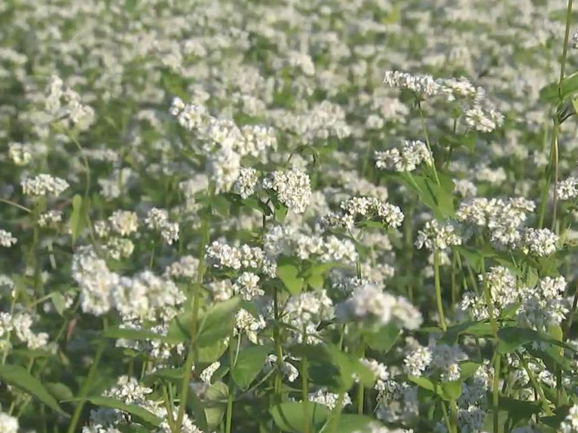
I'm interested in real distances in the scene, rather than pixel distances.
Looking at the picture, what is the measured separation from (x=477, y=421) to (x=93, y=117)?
4.36 meters

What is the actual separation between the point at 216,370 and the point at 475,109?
57.7 inches

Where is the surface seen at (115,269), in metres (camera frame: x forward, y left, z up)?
(4.26, 0.67, -0.21)

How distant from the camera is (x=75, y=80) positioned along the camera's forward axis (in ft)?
24.0

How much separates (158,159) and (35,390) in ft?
12.9

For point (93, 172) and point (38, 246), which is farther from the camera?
point (93, 172)

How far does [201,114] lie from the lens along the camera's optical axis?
8.56ft

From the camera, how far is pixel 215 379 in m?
3.12

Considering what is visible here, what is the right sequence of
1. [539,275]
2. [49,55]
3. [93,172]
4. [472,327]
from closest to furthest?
[472,327] < [539,275] < [93,172] < [49,55]

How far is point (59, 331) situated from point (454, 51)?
4.59 metres

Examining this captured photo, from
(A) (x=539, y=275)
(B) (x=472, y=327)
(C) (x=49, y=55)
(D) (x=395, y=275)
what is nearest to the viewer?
(B) (x=472, y=327)

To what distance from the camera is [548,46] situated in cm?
732

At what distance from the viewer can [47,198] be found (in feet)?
17.6

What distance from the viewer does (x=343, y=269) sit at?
168 inches

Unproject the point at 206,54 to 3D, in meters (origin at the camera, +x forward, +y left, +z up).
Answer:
(8.16, 0.62, 1.21)

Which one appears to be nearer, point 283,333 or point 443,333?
point 443,333

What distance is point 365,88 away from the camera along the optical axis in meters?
7.90

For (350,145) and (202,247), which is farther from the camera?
(350,145)

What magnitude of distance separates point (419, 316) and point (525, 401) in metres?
0.81

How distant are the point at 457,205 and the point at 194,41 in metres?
3.84

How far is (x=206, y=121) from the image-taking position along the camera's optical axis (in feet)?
8.63

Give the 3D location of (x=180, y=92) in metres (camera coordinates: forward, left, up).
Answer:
(6.64, 0.66, 0.76)

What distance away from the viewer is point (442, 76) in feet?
26.0
